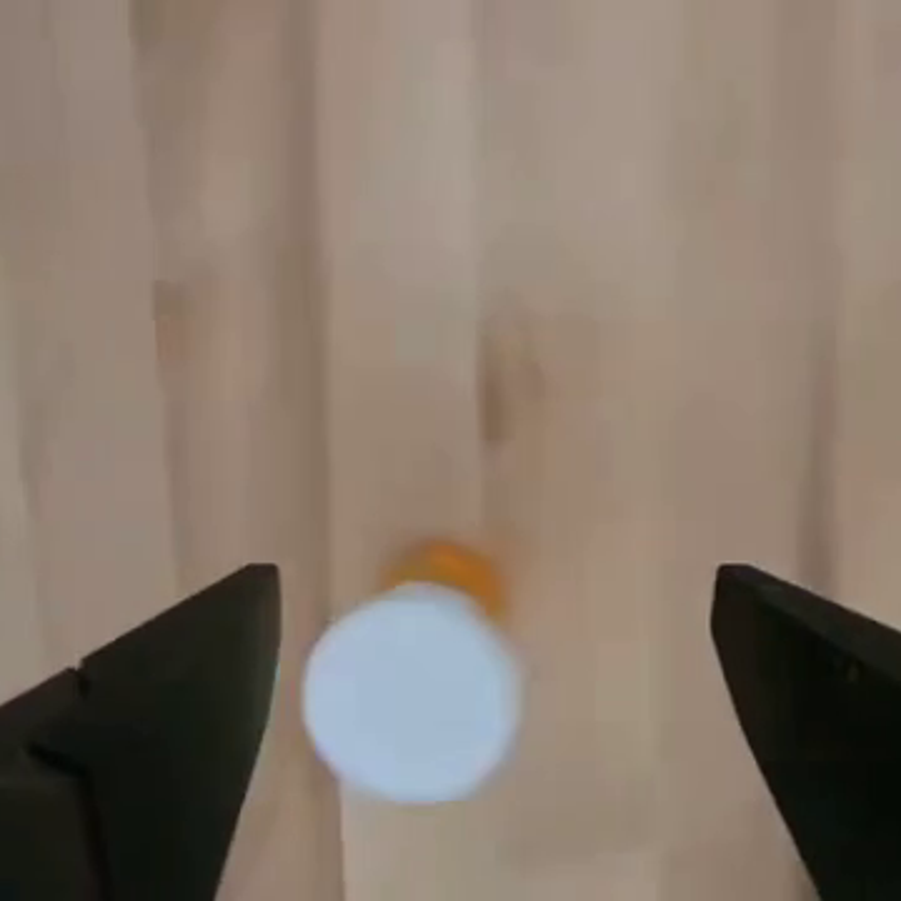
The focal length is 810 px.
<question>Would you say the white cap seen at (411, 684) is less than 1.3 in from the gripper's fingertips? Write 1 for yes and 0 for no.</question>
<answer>0</answer>
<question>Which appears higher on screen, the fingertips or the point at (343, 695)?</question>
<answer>the fingertips</answer>
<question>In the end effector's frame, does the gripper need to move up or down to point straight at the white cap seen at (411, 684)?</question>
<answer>down</answer>
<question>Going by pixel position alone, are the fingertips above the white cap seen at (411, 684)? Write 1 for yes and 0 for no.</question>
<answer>1</answer>
